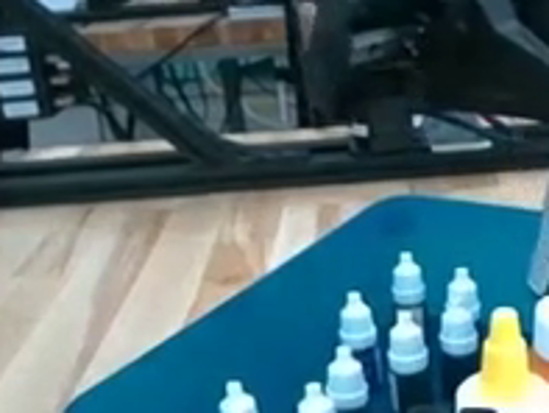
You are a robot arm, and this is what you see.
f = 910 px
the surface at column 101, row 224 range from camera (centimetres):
70.8
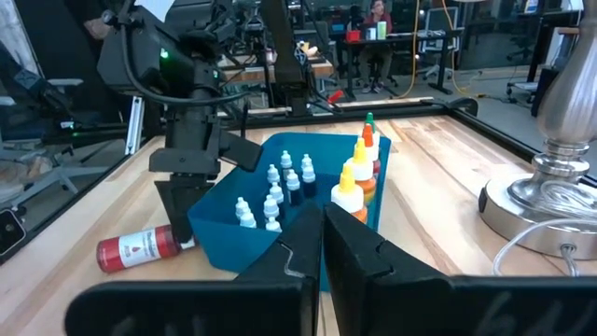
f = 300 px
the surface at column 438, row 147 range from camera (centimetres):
56.3
